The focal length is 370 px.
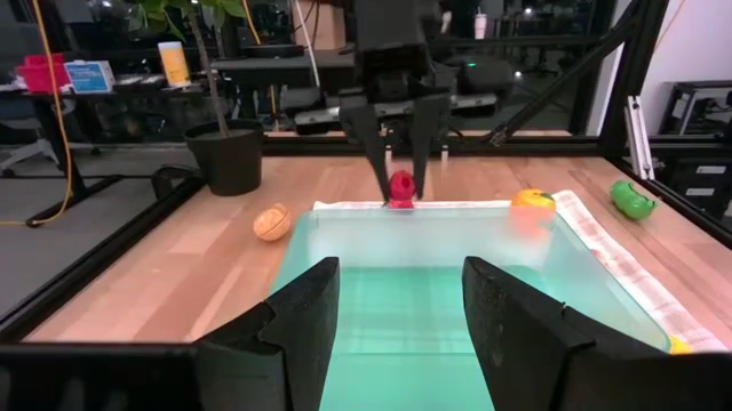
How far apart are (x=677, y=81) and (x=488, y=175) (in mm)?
3334

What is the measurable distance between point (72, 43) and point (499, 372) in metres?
4.21

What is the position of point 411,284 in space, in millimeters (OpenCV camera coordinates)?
(43, 77, 377)

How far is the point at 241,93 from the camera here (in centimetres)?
111.9

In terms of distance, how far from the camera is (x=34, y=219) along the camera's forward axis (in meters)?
2.16

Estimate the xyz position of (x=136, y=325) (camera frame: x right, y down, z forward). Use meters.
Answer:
(-0.214, 0.107, 0.337)

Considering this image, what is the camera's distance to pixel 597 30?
330.7 centimetres

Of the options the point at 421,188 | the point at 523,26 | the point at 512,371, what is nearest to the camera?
the point at 512,371

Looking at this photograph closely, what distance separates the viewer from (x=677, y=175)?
68.7 centimetres

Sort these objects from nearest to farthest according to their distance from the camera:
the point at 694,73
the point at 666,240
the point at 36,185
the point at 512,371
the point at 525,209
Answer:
the point at 512,371 → the point at 525,209 → the point at 666,240 → the point at 36,185 → the point at 694,73

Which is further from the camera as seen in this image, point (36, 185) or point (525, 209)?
point (36, 185)

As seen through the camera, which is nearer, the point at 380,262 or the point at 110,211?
the point at 380,262

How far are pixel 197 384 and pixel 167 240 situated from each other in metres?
0.50

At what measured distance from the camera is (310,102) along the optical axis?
0.30 meters

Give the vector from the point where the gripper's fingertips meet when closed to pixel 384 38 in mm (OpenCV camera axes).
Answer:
(1, -140, 151)

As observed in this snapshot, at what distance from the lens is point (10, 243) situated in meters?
1.94

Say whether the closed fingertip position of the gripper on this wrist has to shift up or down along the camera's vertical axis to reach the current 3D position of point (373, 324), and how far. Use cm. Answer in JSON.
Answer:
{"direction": "down", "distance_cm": 8.4}

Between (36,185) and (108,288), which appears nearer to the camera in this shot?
(108,288)

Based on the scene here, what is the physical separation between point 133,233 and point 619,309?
0.52 metres

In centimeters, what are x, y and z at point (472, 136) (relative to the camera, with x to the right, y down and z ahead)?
(20.8, -14.7, 74.2)

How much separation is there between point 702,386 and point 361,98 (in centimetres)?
28.9

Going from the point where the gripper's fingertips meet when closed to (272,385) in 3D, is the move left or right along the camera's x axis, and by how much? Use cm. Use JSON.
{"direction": "left", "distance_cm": 2.5}

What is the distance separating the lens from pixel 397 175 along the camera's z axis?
29.8cm

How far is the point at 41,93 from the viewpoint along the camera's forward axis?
184.5 cm

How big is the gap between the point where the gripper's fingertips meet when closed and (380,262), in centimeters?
29.3

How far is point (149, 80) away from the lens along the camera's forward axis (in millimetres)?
1889

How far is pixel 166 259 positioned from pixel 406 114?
1.069 ft
